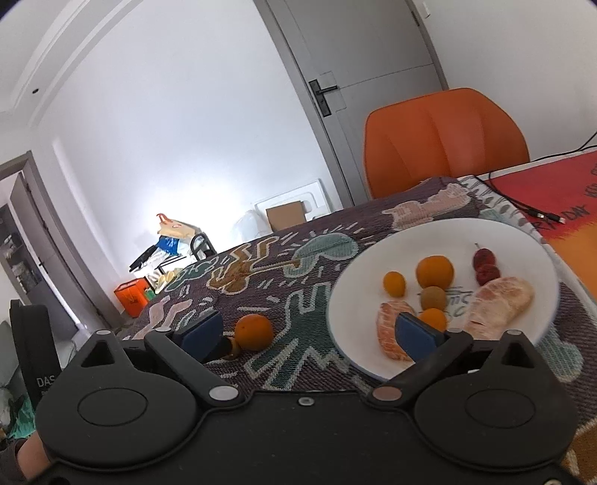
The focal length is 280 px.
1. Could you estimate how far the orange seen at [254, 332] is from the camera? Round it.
27cm.
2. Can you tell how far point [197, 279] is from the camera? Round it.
52cm.
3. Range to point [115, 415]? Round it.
4cm.
